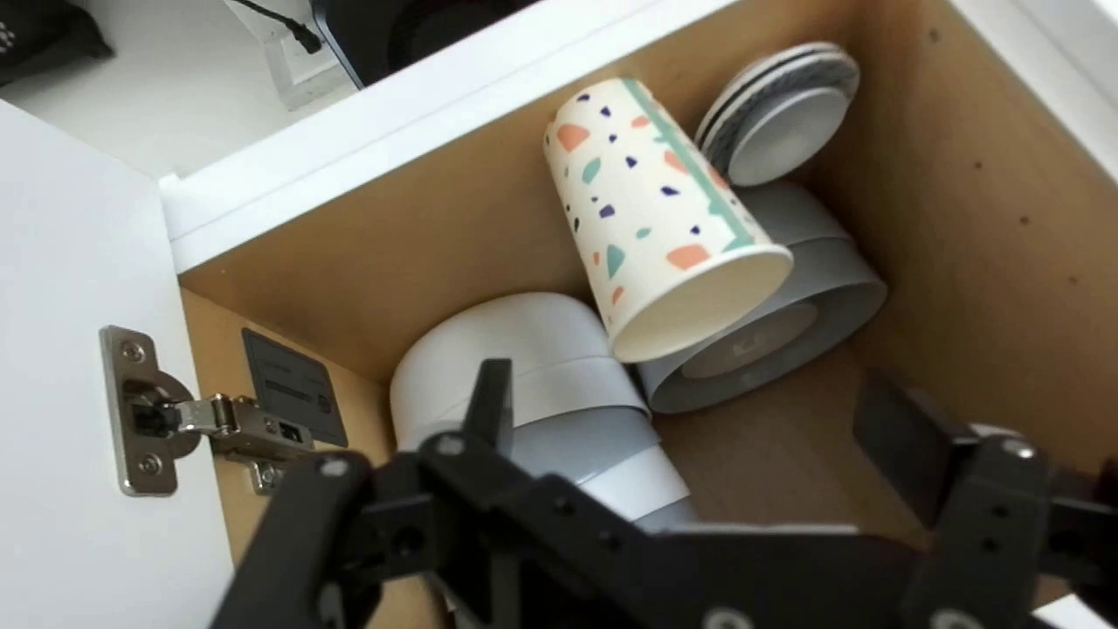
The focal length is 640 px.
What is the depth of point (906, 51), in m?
0.301
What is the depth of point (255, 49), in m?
0.809
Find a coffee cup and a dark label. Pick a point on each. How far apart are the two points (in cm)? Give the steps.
Coffee cup: pixel (660, 214), depth ≈ 25.5 cm
Dark label: pixel (295, 385), depth ≈ 35.8 cm
Offset in the image plane ≈ 20.4 cm
Depth offset = 35.8 - 25.5 = 10.3 cm
Straight-line distance = sqrt(offset in the image plane^2 + depth offset^2) = sqrt(20.4^2 + 10.3^2) = 22.9 cm
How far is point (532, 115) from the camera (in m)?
0.296
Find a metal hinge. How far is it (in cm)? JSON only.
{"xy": [210, 418], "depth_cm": 25.2}
